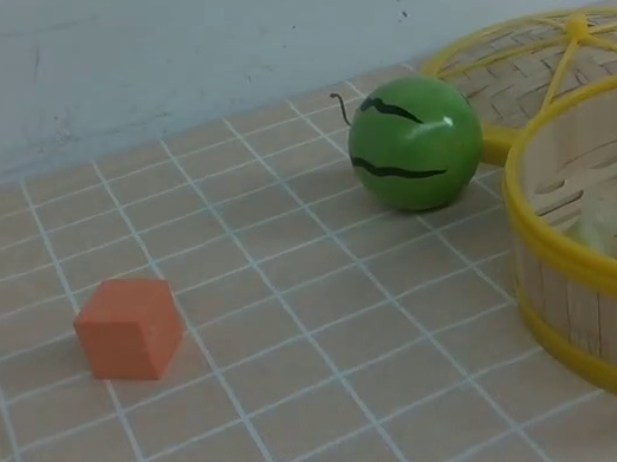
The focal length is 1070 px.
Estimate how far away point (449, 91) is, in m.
0.60
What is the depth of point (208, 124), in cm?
76.7
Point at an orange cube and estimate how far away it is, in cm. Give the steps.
Position in the image: (127, 325)
Endpoints: (75, 329), (183, 329)
Size in pixels = 183 − 75 = 108 px
Actual size ≈ 5.4 cm
Depth = focal length × actual size ÷ size in pixels = 1070 × 5.4 ÷ 108 = 53.5 cm
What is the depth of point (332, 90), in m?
0.79
